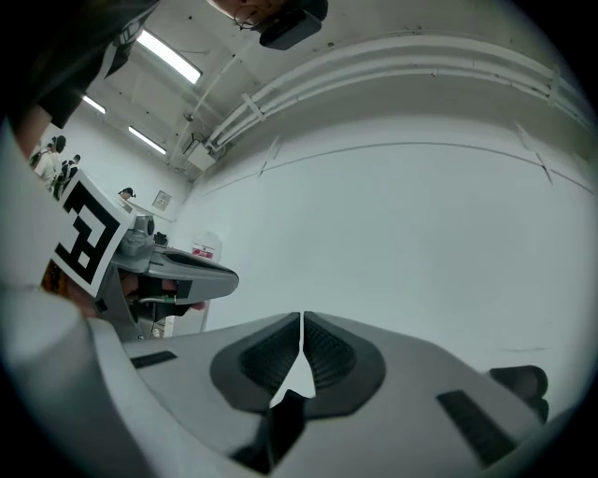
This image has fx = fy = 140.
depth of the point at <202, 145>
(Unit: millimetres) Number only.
2209
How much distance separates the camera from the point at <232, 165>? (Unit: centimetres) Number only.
225.1
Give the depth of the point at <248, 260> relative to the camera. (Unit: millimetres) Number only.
1050
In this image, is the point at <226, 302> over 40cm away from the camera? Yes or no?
Yes.
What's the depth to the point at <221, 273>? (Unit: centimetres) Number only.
13.7
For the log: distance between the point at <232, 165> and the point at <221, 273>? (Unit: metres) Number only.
2.810
